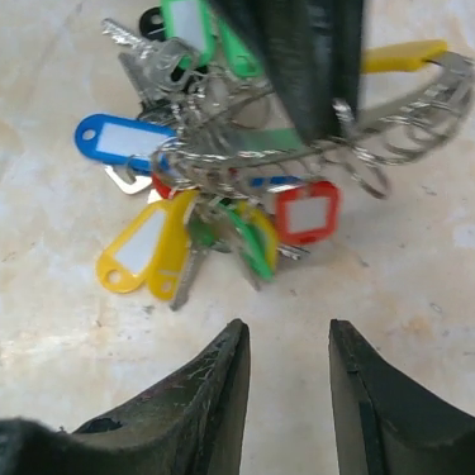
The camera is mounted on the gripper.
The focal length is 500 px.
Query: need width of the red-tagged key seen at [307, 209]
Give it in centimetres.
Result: Probably around 2 centimetres.
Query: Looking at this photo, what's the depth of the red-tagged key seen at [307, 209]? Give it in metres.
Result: It's 0.16 metres away.
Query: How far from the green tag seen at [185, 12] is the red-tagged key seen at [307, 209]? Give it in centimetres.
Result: About 15 centimetres apart.
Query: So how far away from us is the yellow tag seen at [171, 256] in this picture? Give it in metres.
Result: The depth is 0.21 metres.
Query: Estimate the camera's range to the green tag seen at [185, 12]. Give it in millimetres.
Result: Approximately 246 millimetres.
